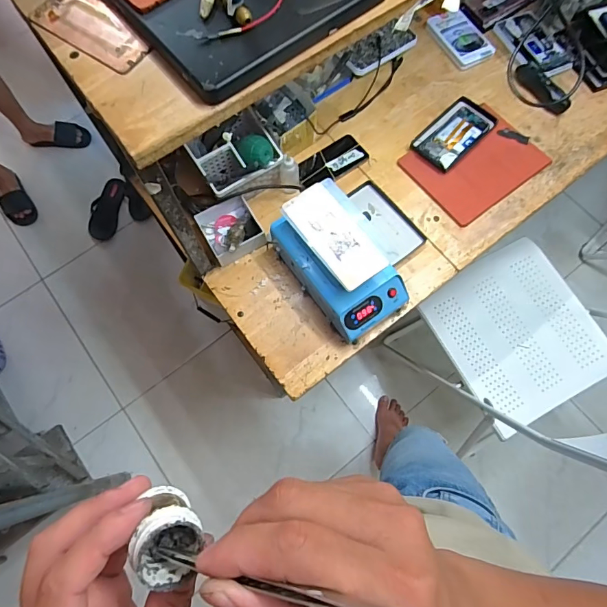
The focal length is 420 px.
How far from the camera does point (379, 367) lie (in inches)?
55.18

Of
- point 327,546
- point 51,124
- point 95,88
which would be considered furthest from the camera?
point 51,124

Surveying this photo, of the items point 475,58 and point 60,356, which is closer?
point 475,58

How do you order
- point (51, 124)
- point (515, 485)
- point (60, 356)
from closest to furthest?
point (515, 485) → point (60, 356) → point (51, 124)

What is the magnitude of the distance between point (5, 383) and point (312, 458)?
1042mm

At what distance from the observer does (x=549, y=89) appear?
847 millimetres

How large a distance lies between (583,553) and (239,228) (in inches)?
51.87

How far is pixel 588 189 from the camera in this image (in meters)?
1.442

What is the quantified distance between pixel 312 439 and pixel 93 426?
70.3 centimetres

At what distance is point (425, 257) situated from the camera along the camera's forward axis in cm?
79.5

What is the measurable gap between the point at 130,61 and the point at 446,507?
23.99 inches

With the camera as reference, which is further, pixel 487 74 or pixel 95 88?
pixel 487 74

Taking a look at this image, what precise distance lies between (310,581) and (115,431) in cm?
139.8

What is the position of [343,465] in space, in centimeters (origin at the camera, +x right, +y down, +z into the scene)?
(12.5, 50.4, 131.8)

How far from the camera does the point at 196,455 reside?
137.9 cm

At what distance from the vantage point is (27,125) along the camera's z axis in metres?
1.566

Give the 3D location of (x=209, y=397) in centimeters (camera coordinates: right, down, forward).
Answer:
(-31.4, 31.2, 141.3)

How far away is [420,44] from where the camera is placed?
919mm

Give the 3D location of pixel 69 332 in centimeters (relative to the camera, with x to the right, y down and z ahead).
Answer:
(-80.1, 10.0, 145.7)

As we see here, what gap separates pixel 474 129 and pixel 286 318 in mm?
530

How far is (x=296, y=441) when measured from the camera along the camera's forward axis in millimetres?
1353

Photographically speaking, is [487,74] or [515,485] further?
[515,485]

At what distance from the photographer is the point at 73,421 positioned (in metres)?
1.366
